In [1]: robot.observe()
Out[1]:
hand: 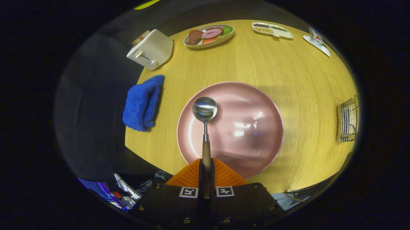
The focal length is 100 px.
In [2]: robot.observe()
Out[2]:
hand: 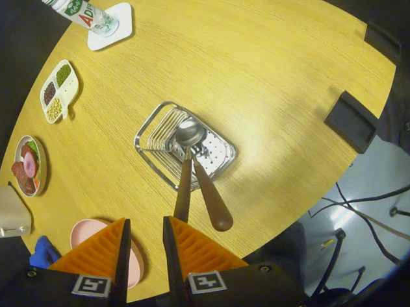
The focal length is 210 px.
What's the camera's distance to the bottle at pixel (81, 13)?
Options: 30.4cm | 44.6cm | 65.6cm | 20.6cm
30.4cm
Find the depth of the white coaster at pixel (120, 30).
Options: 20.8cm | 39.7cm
39.7cm
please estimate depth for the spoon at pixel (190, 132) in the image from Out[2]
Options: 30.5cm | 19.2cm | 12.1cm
30.5cm
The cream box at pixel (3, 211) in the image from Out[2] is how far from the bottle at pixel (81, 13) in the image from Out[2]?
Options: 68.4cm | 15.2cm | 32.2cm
68.4cm
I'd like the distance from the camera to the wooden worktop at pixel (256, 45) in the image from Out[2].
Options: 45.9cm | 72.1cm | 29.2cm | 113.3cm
29.2cm
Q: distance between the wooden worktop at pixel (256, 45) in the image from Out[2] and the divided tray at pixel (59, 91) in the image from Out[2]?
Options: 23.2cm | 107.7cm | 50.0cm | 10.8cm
50.0cm
